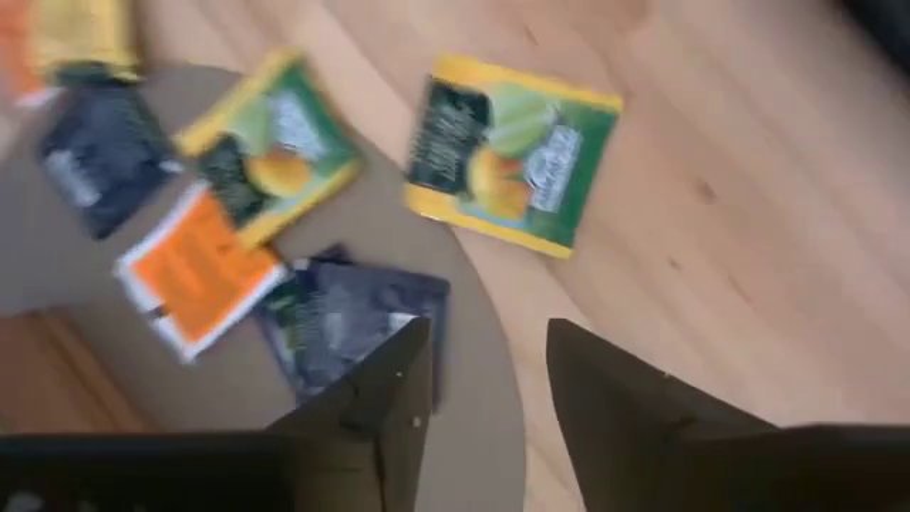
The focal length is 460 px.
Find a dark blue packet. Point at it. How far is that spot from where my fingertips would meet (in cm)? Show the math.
Where the fingertips would meet: pixel (495, 337), depth ≈ 10.9 cm
Dark blue packet: pixel (108, 155), depth ≈ 23.8 cm
Forward = object depth − fingertip depth = 23.8 − 10.9 = 12.9 cm
Right of the fingertips ≈ -18.9 cm
Down from the fingertips ≈ -7.2 cm
Distance = √(forward² + right² + down²) = √(12.9² + (-18.9)² + (-7.2)²) = 24.0 cm
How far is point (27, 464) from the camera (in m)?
0.034
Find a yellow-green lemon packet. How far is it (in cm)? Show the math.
Pixel: (514, 128)
Edge pixels: (419, 123), (592, 178)
Apparent size = √((592 − 419)² + (178 − 123)²) = 182 px
Real size ≈ 7.3 cm
Distance = focal length × real size / apparent size = 460 × 7.3 / 182 = 18.5 cm
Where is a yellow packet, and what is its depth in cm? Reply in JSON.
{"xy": [83, 50], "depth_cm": 22.4}
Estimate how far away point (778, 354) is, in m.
0.174
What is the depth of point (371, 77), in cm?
19.9
